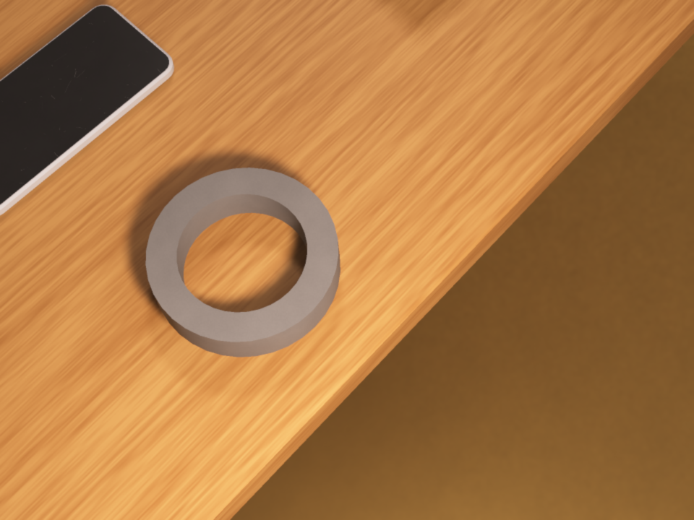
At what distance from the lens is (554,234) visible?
1.682 metres

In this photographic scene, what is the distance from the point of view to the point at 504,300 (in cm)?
164.1

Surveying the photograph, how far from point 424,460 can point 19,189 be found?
0.937 m

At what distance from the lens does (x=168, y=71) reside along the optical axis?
2.466 ft

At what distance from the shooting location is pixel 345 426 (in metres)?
1.573

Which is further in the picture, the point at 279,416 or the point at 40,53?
the point at 40,53

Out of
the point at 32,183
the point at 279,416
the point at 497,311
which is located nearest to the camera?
the point at 279,416

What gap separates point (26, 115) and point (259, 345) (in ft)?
0.733

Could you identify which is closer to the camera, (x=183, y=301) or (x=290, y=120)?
(x=183, y=301)

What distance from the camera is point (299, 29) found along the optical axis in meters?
0.770

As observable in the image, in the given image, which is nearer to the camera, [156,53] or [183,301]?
[183,301]

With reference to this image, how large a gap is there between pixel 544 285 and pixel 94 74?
39.85 inches

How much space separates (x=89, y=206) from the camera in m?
0.719

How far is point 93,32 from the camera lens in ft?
2.512

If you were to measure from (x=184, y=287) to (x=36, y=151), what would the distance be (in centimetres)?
14.5

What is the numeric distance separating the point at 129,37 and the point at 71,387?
0.783ft

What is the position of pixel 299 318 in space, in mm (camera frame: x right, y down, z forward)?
(-27, 33, 656)

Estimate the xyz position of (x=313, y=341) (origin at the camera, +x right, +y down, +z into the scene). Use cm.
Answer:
(-1.9, 4.7, 67.5)

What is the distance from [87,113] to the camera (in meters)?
0.739

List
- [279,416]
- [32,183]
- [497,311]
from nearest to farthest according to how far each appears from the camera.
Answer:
[279,416] → [32,183] → [497,311]

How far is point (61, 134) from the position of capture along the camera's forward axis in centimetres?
73.3

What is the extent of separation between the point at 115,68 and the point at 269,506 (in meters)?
0.899

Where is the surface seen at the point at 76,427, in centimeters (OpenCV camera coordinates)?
(-15.2, 9.5, 65.9)
